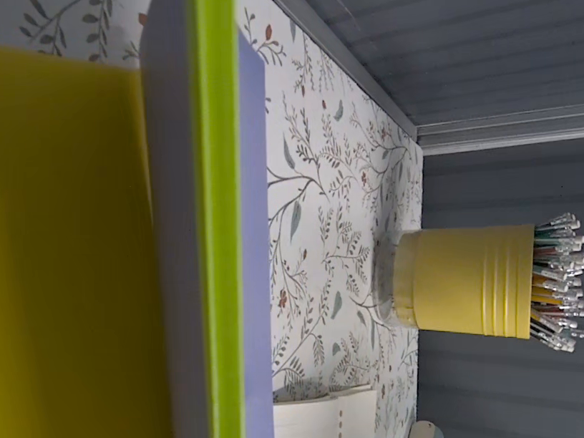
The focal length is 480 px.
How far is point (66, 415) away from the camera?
166mm

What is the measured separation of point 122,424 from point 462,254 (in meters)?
0.425

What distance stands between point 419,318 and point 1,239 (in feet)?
1.587

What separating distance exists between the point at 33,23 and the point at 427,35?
440 mm

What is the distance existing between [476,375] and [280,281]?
60.3 centimetres

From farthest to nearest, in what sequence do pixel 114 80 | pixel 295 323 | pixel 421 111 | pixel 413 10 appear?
pixel 421 111 > pixel 413 10 > pixel 295 323 > pixel 114 80

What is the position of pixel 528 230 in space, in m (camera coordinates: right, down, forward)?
(0.236, 0.015, 0.526)

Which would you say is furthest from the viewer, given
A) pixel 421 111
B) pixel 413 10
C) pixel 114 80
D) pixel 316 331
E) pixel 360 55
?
pixel 421 111

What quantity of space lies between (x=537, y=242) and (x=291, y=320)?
11.21 inches

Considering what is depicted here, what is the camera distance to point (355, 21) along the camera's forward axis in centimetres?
50.3

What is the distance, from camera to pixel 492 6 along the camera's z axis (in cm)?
48.6

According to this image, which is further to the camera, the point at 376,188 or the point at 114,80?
the point at 376,188

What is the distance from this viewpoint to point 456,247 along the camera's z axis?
1.771ft

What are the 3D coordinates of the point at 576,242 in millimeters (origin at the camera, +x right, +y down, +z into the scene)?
(264, 26, 492)

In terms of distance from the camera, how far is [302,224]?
0.394 m

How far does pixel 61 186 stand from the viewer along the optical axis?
6.63 inches

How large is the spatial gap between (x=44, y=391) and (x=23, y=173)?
2.84 inches

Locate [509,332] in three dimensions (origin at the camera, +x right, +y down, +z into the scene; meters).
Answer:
(0.224, 0.114, 0.525)

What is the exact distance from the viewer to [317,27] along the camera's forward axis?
1.507ft

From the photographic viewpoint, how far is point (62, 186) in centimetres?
16.9

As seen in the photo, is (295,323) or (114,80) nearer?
(114,80)

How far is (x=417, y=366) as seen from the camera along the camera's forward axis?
2.840 ft

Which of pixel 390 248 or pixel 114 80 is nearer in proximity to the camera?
pixel 114 80
